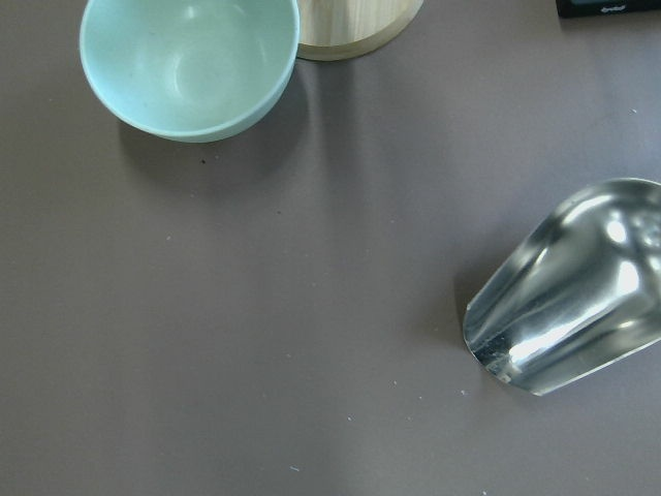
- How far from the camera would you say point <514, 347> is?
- 299 mm
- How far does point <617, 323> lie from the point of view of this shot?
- 291 mm
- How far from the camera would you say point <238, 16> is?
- 332 mm
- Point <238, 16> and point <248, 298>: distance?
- 195 mm
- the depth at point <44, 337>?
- 324 mm
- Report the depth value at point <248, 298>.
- 322 mm
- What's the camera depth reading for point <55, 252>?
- 331 mm
